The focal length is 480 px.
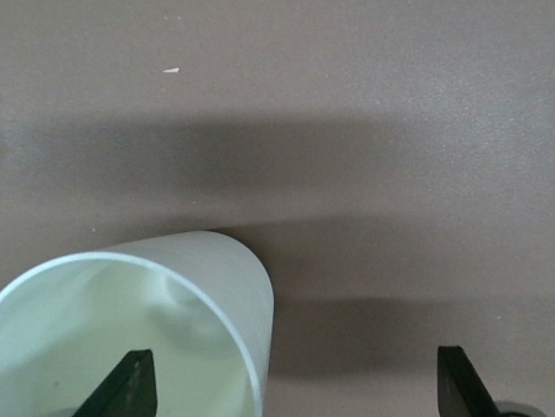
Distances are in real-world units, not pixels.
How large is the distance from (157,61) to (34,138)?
0.200 feet

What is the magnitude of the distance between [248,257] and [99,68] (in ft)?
0.318

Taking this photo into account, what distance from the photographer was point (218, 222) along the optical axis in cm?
19.9

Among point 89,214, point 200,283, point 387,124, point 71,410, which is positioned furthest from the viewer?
point 89,214

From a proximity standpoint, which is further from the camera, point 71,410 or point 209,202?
point 209,202

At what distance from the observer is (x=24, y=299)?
13.4cm

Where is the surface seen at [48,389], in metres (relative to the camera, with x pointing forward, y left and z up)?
(0.153, 0.068, -0.053)

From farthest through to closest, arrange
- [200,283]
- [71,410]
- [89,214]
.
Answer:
[89,214], [71,410], [200,283]

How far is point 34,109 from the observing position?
0.669 ft

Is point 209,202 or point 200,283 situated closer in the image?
point 200,283

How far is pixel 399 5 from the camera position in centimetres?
17.6

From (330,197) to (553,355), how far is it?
0.361 ft

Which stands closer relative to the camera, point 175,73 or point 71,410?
point 71,410

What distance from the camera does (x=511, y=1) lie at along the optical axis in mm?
169

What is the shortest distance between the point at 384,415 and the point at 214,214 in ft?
0.355

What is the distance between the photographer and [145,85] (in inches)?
7.69

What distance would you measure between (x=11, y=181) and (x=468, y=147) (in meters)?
0.187

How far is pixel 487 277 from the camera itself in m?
0.185

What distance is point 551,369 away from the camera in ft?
0.608

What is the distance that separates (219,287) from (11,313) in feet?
0.179

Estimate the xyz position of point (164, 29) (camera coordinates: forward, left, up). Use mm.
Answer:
(191, 45, 71)

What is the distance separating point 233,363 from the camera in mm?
203

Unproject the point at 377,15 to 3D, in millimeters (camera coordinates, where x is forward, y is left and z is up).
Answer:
(178, -38, 74)
